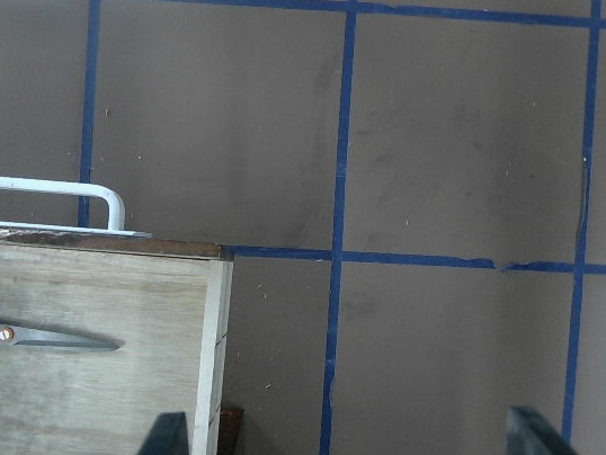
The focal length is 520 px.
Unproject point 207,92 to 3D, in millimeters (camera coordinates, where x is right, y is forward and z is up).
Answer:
(-90, 497, 127)

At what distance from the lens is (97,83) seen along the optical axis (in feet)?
1.622

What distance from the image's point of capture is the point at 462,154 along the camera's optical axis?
50.4 cm

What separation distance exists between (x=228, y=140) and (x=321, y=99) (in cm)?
9.7

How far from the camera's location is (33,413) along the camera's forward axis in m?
0.373

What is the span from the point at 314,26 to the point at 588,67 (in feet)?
0.874

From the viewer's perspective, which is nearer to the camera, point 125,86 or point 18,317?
point 18,317

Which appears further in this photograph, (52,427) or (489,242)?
(489,242)

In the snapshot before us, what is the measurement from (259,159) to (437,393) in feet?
0.937

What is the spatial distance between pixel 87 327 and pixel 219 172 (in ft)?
0.621

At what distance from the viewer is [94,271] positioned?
0.381 m

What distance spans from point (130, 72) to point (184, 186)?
4.65 inches

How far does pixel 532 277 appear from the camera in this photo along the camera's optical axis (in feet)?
1.667

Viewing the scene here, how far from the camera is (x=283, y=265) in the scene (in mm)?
503

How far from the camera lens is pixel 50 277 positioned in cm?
38.1

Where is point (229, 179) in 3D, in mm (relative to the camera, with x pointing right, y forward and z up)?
(-70, 499, 46)

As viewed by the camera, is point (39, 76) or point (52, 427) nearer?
point (52, 427)

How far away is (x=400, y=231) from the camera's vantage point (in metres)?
0.504

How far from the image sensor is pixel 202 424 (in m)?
0.334

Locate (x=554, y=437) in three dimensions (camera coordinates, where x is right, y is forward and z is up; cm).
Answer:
(6.0, 12.3, -5.0)

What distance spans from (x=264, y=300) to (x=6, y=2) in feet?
1.214
